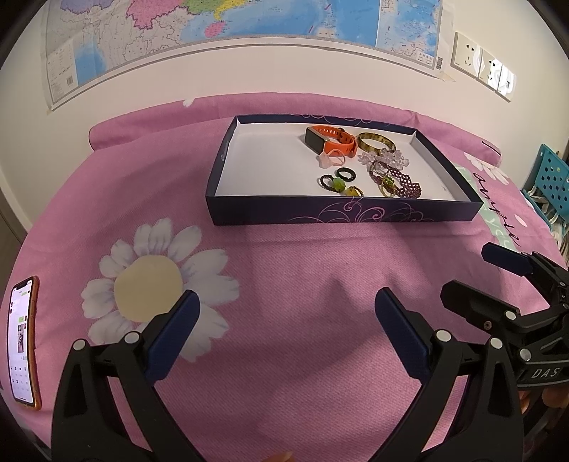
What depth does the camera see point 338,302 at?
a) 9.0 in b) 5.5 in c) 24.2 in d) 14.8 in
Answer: b) 5.5 in
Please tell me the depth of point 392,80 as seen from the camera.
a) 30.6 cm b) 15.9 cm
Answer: a) 30.6 cm
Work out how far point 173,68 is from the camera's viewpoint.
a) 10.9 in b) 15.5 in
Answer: a) 10.9 in
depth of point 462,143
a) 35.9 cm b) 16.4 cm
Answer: a) 35.9 cm
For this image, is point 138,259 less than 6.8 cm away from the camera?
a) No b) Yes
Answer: a) No
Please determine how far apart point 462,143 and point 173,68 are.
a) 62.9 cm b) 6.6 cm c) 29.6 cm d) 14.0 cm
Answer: a) 62.9 cm
